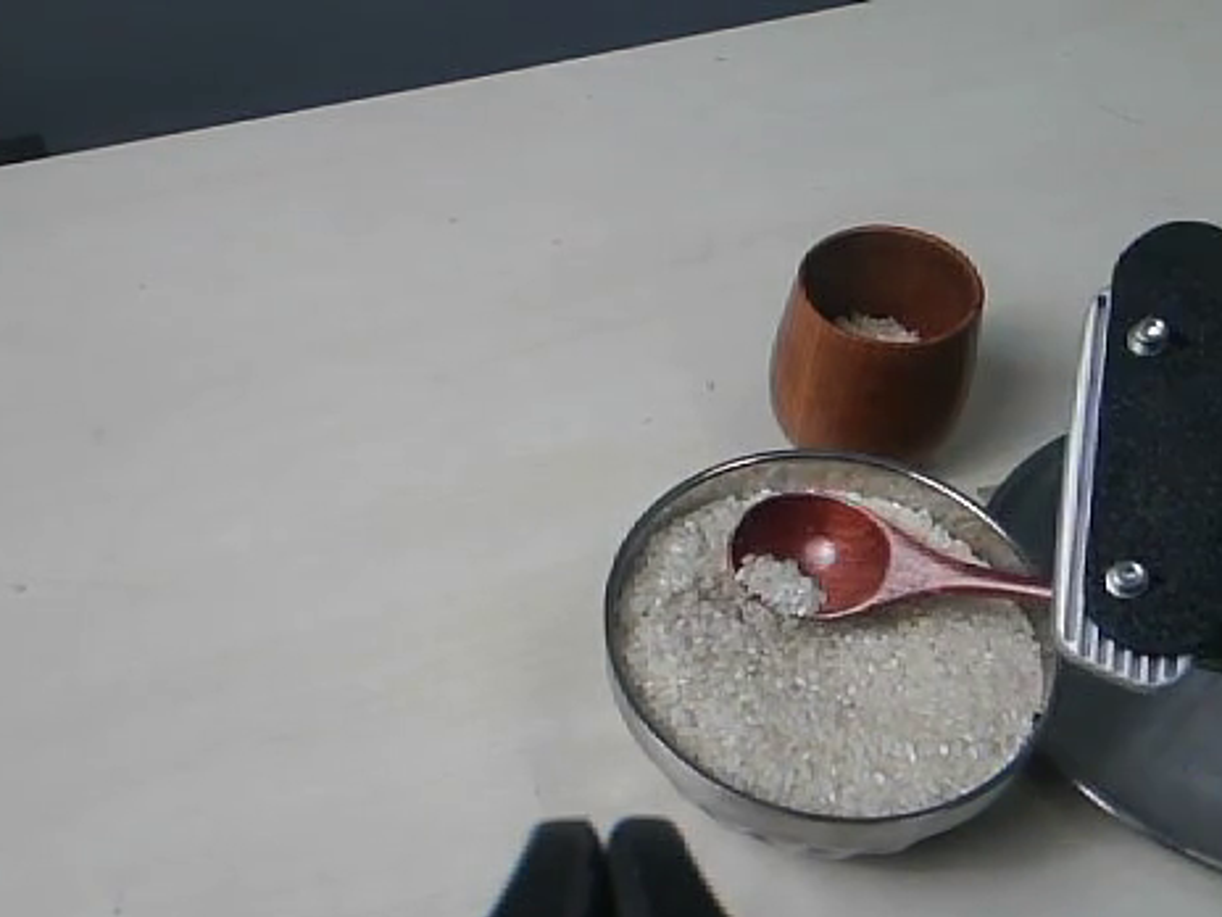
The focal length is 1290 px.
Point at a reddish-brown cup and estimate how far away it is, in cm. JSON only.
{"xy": [851, 393], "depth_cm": 46.7}
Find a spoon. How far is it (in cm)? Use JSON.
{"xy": [865, 565], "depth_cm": 42.6}
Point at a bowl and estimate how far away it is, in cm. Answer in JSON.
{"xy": [770, 472], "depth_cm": 44.1}
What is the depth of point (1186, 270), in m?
0.262
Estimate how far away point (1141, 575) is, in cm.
25.2
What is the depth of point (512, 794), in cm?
43.4
